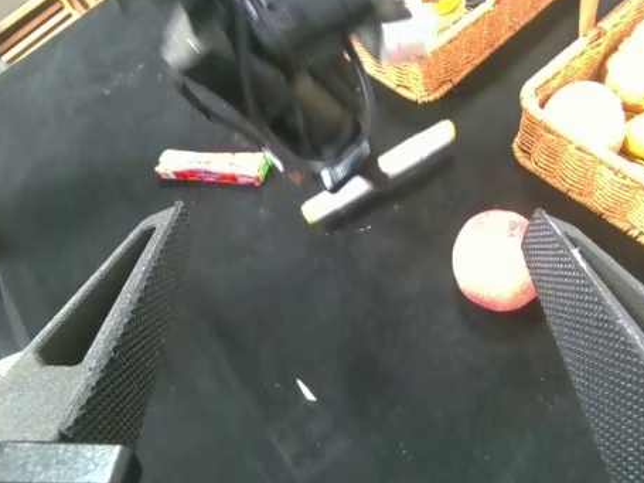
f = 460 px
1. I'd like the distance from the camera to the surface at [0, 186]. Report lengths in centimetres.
Somewhere near 58.1 cm.
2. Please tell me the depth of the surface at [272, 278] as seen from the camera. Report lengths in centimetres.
The depth is 42.4 cm.
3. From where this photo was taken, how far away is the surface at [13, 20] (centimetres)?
205.7 cm.
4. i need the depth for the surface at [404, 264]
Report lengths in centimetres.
The camera is 39.7 cm from the surface at [404, 264].
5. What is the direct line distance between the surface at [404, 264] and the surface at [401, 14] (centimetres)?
Roughly 19.5 cm.
